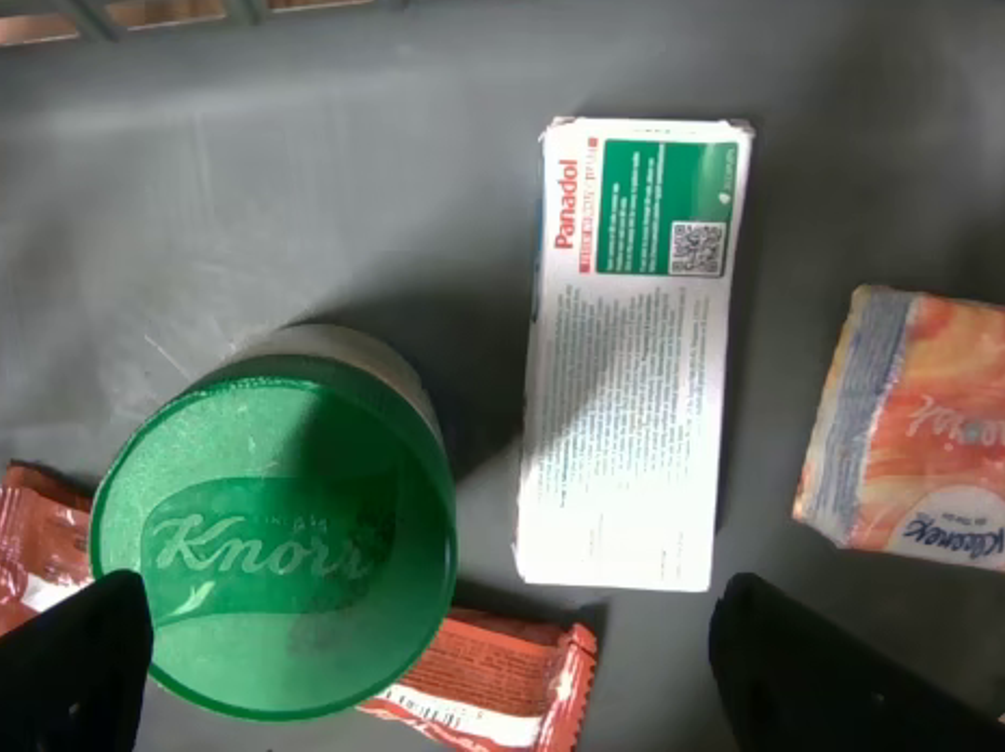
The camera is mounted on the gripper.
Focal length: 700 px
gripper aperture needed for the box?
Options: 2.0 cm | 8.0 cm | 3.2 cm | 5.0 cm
5.0 cm
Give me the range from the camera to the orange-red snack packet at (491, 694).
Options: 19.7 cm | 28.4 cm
19.7 cm
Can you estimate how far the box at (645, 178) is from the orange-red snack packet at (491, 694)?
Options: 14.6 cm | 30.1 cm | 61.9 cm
14.6 cm
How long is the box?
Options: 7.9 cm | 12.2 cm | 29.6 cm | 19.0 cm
12.2 cm
